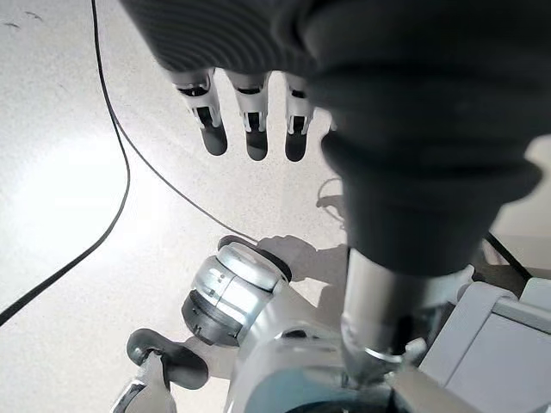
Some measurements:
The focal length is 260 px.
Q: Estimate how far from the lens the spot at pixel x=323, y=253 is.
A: Approximately 65.8 centimeters.
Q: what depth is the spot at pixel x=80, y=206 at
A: Roughly 56.4 centimeters from the viewpoint.
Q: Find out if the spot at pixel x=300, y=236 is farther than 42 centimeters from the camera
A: Yes.
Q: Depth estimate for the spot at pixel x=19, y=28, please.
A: 55.3 centimeters from the camera.
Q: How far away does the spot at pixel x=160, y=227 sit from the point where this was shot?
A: It's about 59.0 centimeters away.
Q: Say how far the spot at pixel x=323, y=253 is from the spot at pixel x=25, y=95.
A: Around 73.0 centimeters.
